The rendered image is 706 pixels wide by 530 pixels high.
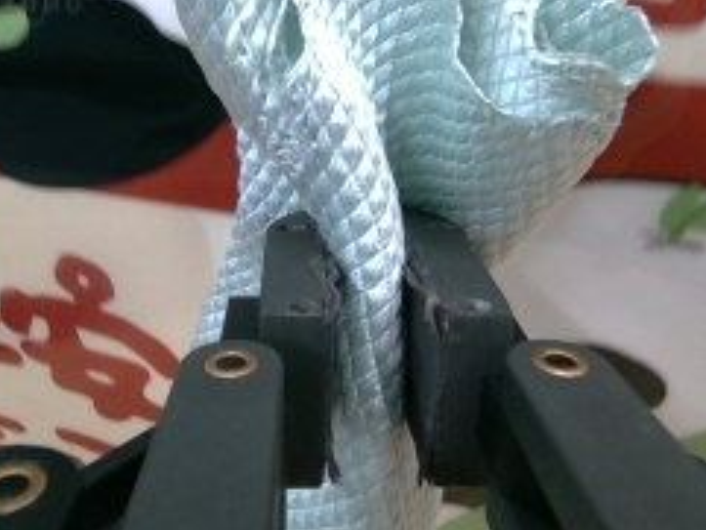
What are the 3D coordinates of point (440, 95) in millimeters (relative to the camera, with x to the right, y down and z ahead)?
(12, -23, 86)

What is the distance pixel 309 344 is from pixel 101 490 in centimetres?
2.6

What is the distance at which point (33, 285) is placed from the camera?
142 mm

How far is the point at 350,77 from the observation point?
0.082m

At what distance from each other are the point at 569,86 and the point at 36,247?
11.2 centimetres

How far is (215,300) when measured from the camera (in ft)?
0.328

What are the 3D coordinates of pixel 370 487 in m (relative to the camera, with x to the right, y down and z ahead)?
(0.002, 0.032, 0.093)

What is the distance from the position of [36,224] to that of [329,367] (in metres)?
0.087

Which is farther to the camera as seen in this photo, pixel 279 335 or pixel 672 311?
pixel 672 311

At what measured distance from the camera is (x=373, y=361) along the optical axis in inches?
3.46

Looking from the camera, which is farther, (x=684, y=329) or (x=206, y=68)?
(x=684, y=329)

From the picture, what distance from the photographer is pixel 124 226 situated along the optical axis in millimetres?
125

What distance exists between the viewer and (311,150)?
0.083m

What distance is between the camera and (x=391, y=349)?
0.289ft

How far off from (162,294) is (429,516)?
69 mm

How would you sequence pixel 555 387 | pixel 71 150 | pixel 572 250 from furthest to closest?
pixel 71 150 → pixel 572 250 → pixel 555 387

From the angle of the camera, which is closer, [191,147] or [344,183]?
[344,183]

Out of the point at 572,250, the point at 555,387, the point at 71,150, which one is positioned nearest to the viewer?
the point at 555,387

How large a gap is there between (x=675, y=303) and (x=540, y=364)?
0.047m

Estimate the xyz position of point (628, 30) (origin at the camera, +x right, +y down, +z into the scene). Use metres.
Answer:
(0.031, -0.026, 0.072)

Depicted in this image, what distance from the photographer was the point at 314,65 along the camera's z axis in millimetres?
79

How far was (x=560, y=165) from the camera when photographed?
0.085 meters

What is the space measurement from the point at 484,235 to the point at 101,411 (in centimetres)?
11.9
